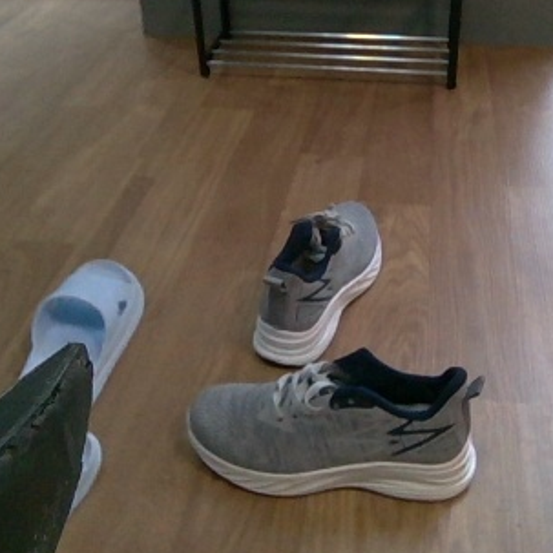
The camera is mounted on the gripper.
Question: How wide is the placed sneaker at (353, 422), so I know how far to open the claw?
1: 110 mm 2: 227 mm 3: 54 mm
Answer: 1

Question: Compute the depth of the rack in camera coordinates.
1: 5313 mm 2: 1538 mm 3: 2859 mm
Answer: 2

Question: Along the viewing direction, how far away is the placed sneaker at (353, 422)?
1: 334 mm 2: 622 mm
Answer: 2

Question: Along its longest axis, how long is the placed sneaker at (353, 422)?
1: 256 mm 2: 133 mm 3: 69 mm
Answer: 1

